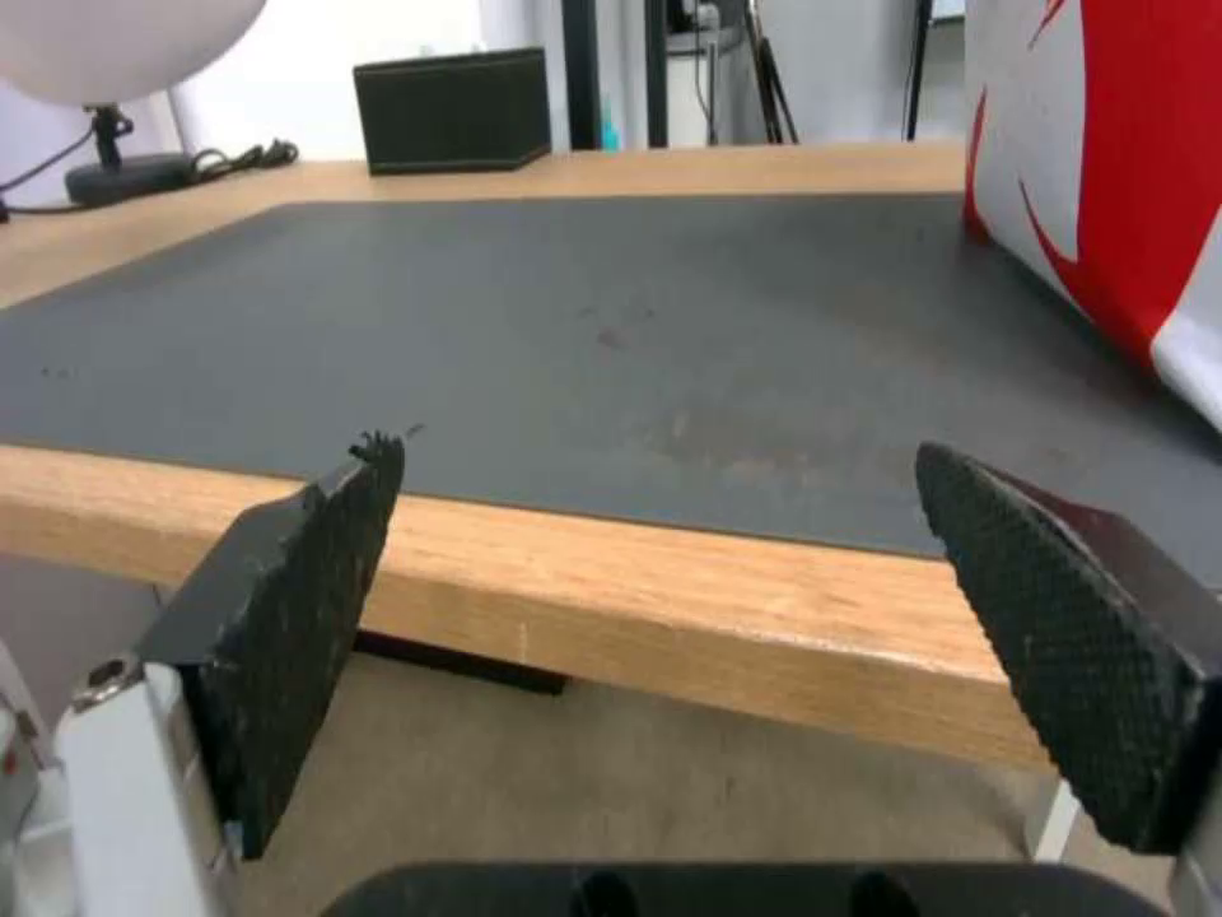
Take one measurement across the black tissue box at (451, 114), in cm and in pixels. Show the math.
True span ~ 22.3 cm
Edge pixels: (362, 123), (547, 106)
Span in pixels = sqrt((547 - 362)**2 + (123 - 106)**2) = 186 px
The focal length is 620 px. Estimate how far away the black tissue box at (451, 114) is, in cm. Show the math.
Depth = focal length * true span / span in pixels = 620 * 22.3 / 186 = 74.3 cm
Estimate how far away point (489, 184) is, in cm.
67.1
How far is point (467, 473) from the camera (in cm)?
24.1
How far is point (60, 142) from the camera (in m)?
1.02
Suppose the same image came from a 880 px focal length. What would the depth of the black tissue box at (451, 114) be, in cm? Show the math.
Depth = focal length * true span / span in pixels = 880 * 22.3 / 186 = 105.5 cm
